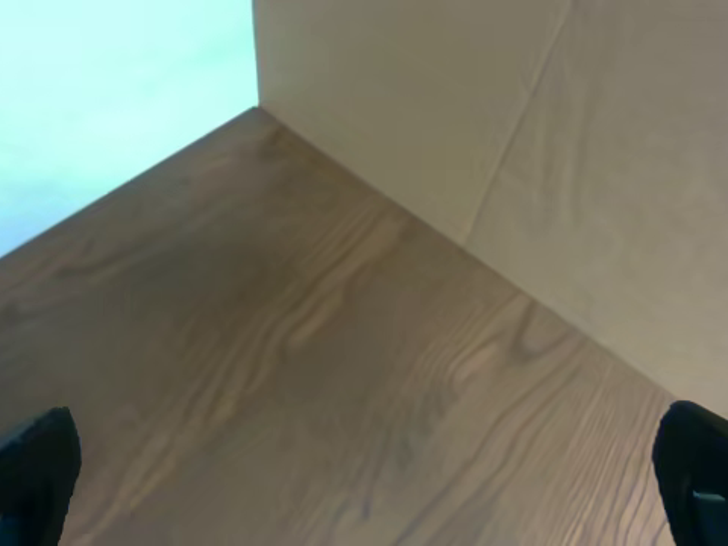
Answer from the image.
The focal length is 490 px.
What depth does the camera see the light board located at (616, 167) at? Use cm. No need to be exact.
Around 47 centimeters.
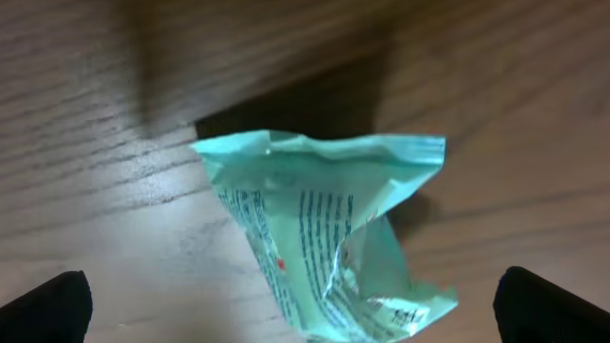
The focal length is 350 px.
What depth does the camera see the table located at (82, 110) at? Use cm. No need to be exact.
Around 12 centimeters.
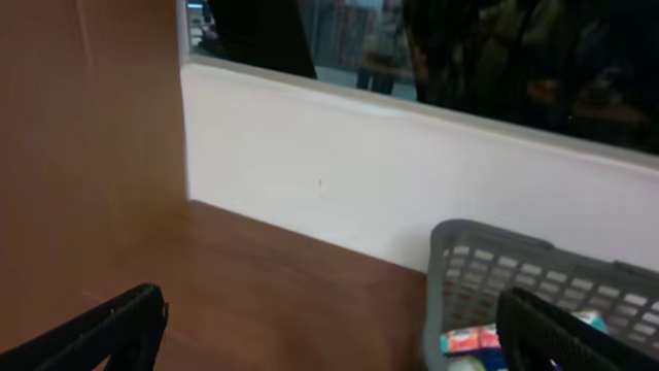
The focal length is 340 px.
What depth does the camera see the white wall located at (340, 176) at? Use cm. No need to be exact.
Around 75 centimeters.
